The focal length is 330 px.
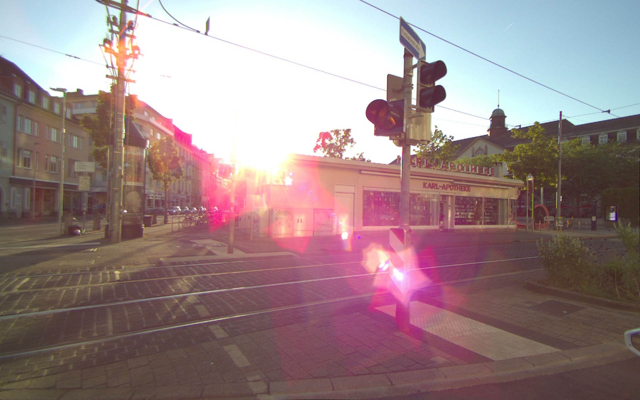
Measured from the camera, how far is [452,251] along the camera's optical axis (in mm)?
12173

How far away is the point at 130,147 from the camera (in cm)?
1465

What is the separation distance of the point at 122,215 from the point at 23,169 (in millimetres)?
28811

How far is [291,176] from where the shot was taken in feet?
54.7

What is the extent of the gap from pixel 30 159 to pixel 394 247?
4387 cm

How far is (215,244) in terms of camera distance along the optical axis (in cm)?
1134

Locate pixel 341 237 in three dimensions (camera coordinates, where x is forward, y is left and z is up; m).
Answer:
(15.54, -0.90, -1.61)

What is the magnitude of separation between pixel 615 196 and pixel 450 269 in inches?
2050

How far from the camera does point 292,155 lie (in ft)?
53.2

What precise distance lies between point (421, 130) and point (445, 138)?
3177cm

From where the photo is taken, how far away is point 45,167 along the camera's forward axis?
36503 millimetres

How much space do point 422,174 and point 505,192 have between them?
9767 millimetres

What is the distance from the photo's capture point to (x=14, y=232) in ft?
53.9

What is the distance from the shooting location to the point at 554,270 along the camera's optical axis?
5997mm

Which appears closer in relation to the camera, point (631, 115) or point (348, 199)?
point (348, 199)

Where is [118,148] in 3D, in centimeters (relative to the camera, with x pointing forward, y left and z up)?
(1244, 772, 195)

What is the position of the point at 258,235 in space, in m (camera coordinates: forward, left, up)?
(15.55, 3.03, -1.51)

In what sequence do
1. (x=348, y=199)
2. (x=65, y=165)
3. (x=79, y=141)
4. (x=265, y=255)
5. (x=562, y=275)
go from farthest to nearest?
(x=79, y=141) → (x=65, y=165) → (x=348, y=199) → (x=265, y=255) → (x=562, y=275)

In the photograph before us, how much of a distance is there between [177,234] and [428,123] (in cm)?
1423

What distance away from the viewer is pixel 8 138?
103 ft

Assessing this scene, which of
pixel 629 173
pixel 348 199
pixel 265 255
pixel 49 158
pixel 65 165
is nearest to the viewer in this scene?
pixel 265 255

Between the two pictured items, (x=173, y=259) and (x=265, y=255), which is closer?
(x=173, y=259)
